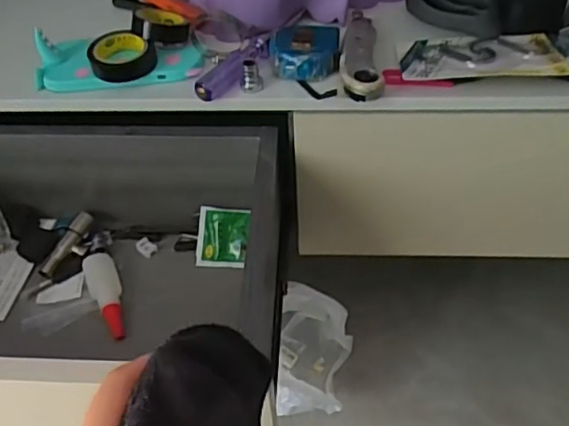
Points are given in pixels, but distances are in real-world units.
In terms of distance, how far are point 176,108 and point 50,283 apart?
25.1cm

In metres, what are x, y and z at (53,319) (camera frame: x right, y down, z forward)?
(-0.249, 0.115, 0.628)

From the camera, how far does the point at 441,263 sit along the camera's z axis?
0.994 meters

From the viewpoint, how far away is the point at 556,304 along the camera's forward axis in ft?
3.053

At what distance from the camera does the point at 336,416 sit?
2.723ft

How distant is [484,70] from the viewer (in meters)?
0.538

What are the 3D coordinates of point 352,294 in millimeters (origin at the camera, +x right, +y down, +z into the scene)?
(108, 130, 934)

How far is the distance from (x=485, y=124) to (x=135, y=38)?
38.9 cm

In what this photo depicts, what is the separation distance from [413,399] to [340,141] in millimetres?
393

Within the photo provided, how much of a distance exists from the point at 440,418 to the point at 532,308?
0.262 metres

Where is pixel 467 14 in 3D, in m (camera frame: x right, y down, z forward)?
(0.182, -0.197, 0.580)

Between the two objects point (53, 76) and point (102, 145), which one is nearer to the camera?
point (53, 76)

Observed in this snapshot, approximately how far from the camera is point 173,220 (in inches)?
28.39

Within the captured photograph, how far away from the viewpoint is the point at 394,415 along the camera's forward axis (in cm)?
80.1

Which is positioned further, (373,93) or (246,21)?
(246,21)

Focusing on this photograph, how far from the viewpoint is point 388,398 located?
2.695 ft

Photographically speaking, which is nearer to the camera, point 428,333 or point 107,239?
point 107,239

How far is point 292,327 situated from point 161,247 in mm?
270

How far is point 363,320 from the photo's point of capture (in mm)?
906

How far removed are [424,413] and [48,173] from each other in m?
0.584

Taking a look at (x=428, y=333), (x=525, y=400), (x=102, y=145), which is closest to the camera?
(x=102, y=145)

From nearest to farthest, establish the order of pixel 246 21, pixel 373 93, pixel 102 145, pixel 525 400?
pixel 373 93, pixel 246 21, pixel 102 145, pixel 525 400

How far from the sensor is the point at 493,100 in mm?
559
